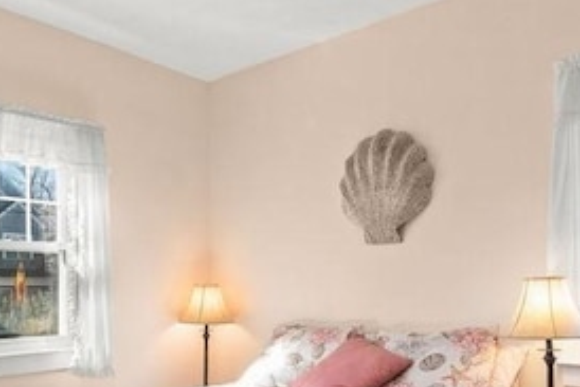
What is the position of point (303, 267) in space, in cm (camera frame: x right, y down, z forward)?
(7, 44, 367)

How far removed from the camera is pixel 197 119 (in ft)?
13.9

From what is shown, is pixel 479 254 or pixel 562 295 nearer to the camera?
pixel 562 295

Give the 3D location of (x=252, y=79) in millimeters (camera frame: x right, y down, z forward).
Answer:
(-244, -694, 4106)

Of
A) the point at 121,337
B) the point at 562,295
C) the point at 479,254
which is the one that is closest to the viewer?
the point at 562,295

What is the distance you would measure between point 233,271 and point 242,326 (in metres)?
0.36

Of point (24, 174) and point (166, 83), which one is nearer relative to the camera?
point (24, 174)

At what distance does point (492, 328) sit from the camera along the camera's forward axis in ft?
9.48

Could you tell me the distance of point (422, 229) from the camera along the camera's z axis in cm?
320

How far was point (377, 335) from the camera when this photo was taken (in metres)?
3.15

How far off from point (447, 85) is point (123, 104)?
1.82 m

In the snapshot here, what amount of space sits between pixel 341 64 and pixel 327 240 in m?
0.97

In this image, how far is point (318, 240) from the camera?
3.63m

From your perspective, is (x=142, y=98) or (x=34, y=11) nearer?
(x=34, y=11)

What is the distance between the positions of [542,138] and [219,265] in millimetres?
2118

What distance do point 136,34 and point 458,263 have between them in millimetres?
2121

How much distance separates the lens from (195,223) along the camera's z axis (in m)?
4.12

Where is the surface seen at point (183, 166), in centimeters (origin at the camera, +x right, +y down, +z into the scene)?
(-69, -16, 409)

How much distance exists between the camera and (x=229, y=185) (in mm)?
4134

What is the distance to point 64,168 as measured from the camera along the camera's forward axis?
3.35 meters

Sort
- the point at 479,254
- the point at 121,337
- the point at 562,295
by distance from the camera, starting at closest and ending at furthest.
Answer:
the point at 562,295
the point at 479,254
the point at 121,337

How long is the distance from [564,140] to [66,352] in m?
2.62

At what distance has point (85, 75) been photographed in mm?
3591
